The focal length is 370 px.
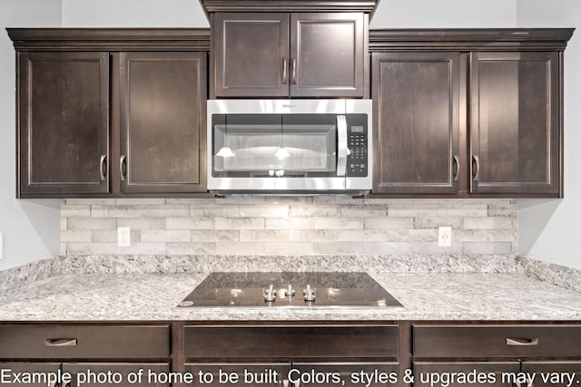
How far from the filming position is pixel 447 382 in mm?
1521

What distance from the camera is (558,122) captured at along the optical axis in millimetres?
1895

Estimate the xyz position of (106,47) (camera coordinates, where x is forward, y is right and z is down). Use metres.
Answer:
(1.89, -0.94, -0.75)

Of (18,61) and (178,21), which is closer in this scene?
(18,61)

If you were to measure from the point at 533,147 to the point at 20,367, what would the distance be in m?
2.57

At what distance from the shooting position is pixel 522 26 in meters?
2.20

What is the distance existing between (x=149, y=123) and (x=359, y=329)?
4.66 feet

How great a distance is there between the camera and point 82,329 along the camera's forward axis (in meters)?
1.51

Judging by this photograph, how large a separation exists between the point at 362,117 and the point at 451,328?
1015mm

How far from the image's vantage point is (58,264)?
2.17m

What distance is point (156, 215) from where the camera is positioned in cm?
223

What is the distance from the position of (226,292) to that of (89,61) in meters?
1.37

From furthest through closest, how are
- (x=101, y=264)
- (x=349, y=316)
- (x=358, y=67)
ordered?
(x=101, y=264) > (x=358, y=67) > (x=349, y=316)

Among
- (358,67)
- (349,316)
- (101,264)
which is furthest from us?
(101,264)

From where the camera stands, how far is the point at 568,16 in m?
1.89

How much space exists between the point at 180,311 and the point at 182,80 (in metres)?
1.14

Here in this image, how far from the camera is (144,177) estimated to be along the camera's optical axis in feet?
6.23

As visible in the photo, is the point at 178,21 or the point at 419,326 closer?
the point at 419,326

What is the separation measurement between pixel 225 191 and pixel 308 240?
65 centimetres

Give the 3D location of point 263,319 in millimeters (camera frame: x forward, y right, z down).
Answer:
(1519, -110, 519)

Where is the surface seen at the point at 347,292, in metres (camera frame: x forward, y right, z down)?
(1.78, 0.27, 0.48)

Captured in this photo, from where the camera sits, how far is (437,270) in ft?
7.23

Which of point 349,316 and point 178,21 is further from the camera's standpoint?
point 178,21
